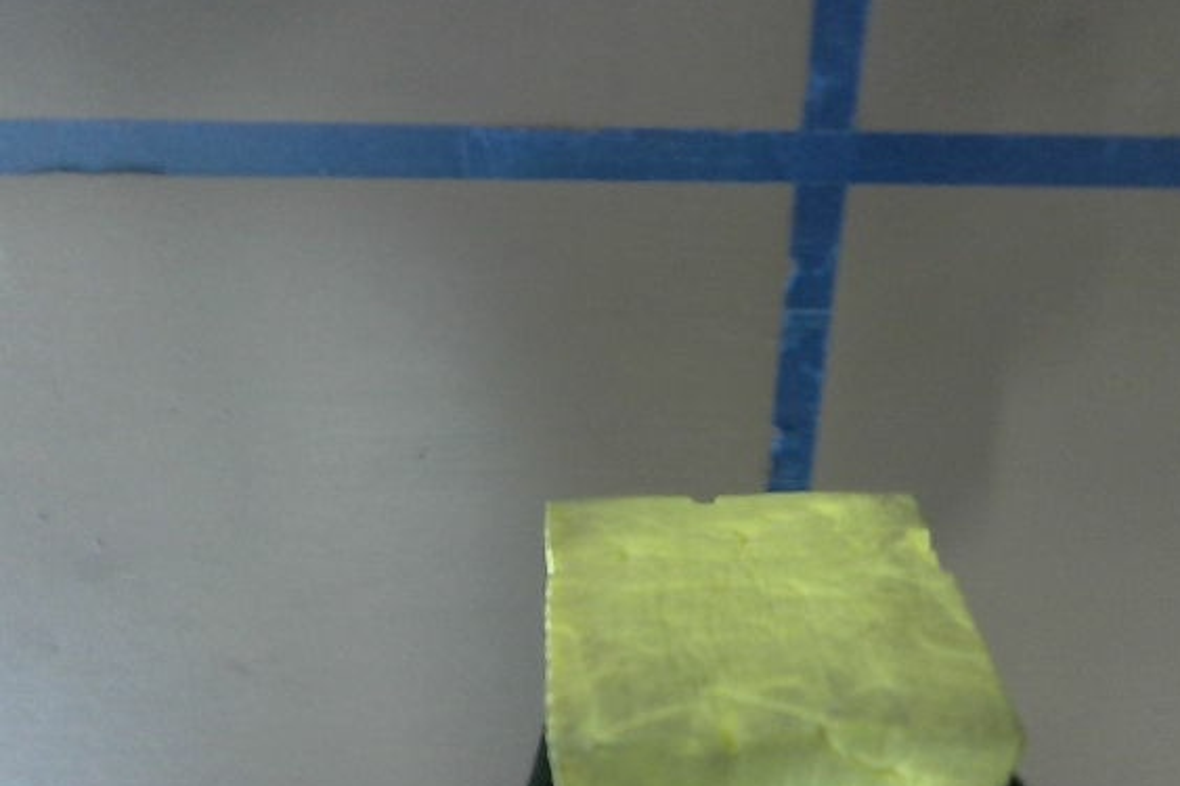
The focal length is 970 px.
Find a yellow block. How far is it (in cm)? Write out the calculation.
Location: (780, 719)
Opposite edges: (548, 694), (1002, 694)
Apparent size = 1002 - 548 = 454 px
Physical size ≈ 5.6 cm
Depth = focal length × physical size / apparent size = 970 × 5.6 / 454 = 12.0 cm
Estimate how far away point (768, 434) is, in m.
0.207
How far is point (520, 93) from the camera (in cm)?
17.4
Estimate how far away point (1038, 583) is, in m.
0.228
